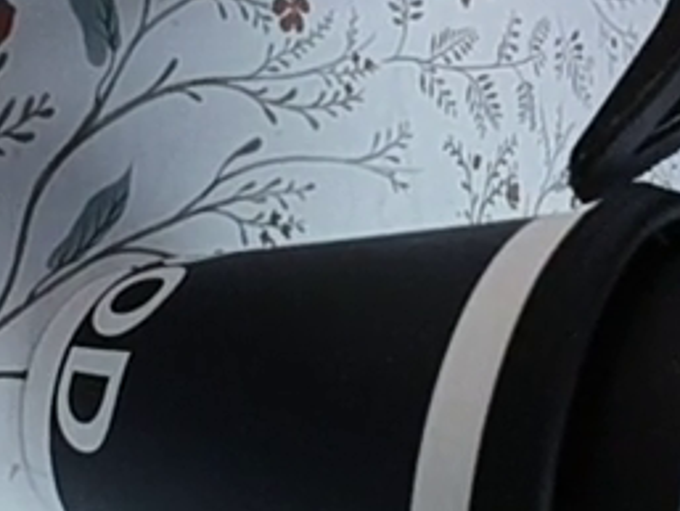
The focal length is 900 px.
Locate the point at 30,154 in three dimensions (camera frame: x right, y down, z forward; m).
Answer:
(-0.060, -0.019, 0.166)

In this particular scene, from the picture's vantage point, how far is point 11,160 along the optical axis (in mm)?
163

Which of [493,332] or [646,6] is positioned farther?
[646,6]

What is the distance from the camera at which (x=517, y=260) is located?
0.109 m

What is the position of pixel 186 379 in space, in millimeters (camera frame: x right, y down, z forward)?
(-23, 19, 133)

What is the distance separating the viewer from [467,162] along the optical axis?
12.22 inches

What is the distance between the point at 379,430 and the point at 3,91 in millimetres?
101

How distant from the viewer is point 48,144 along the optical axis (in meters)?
0.170

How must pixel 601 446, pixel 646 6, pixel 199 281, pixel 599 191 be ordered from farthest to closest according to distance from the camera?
pixel 646 6
pixel 599 191
pixel 199 281
pixel 601 446

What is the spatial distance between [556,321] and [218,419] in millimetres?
51

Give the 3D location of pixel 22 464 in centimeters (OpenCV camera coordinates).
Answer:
(-6.2, 4.1, 16.6)

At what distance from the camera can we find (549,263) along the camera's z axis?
0.345 feet

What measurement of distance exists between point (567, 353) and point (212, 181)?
0.421ft

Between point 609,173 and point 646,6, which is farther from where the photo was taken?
point 646,6

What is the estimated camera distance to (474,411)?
0.324 feet

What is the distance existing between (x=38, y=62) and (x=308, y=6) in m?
0.090

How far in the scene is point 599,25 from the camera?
16.77 inches

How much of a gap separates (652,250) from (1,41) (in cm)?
12.2

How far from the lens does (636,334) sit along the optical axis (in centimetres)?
10.0

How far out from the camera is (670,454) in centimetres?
9.2

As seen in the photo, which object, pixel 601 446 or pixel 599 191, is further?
pixel 599 191

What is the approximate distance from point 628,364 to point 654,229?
2.1 centimetres

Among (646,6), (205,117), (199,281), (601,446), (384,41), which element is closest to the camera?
(601,446)
